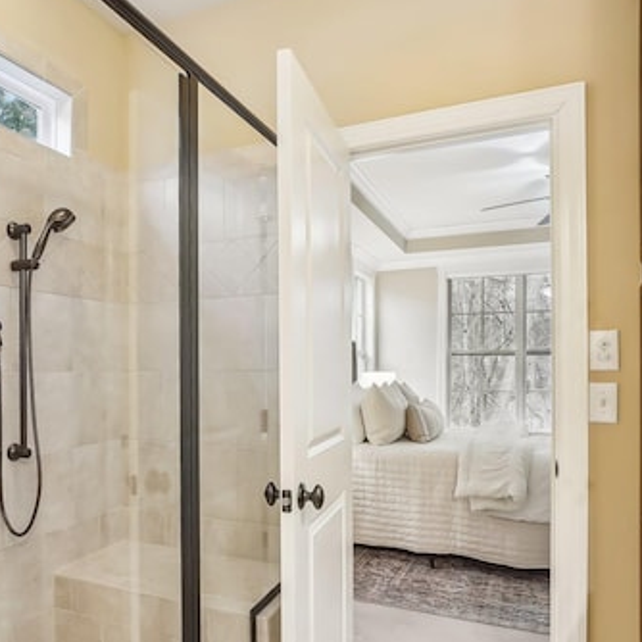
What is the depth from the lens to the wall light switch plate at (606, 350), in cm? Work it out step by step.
Edge pixels: (604, 329), (604, 371)
Real size across the view ≈ 13.0 cm
Apparent size = 371 - 329 = 42 px
Focal length ≈ 560 px
Depth = focal length × real size / apparent size = 560 × 13.0 / 42 = 173.3 cm
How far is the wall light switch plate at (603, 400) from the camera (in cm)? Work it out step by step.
Edge pixels: (603, 381), (603, 424)
Real size across the view ≈ 13.2 cm
Apparent size = 424 - 381 = 43 px
Depth = focal length × real size / apparent size = 560 × 13.2 / 43 = 171.9 cm
